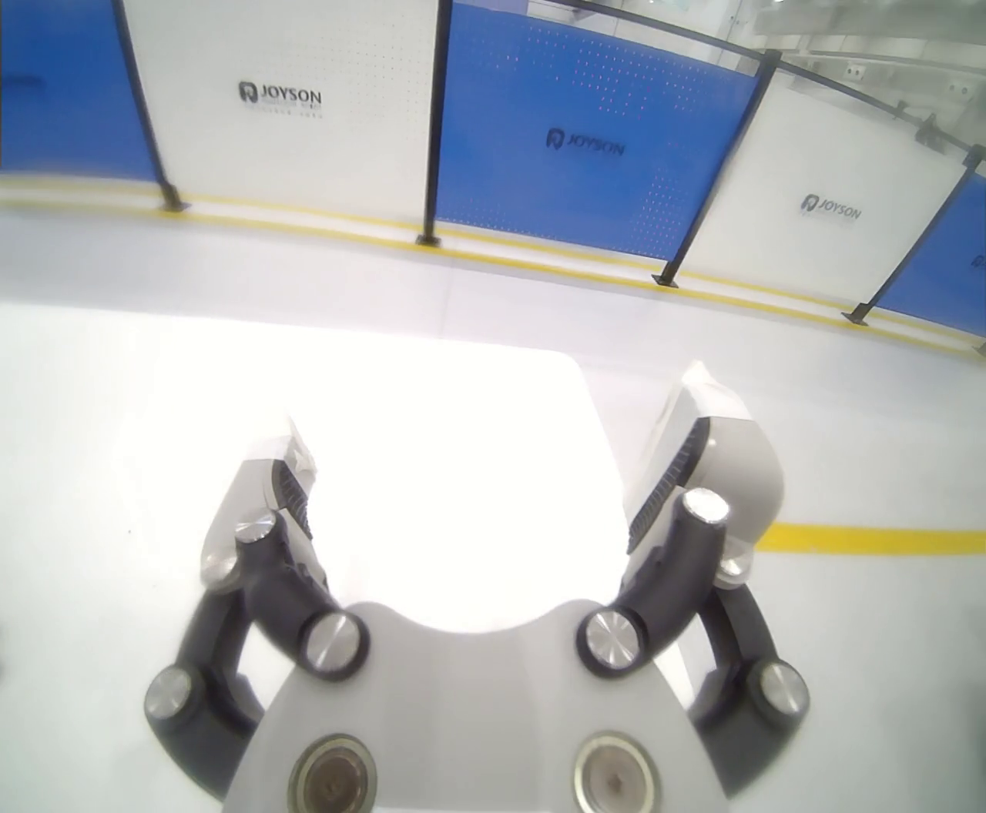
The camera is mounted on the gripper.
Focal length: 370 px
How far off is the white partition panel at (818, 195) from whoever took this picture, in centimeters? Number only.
184.4
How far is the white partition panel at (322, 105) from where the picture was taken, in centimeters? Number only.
166.7
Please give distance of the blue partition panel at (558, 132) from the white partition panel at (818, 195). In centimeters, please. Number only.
146.1
